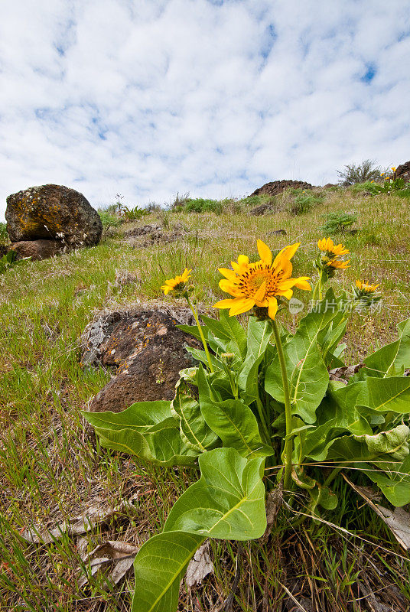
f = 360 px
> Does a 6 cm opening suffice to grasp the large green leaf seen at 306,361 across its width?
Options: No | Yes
No
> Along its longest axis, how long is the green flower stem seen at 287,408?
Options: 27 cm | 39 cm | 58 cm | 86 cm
27 cm
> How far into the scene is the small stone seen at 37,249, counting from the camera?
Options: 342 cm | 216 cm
342 cm
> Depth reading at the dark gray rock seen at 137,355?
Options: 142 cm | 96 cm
96 cm
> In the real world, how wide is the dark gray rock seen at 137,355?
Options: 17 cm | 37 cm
37 cm
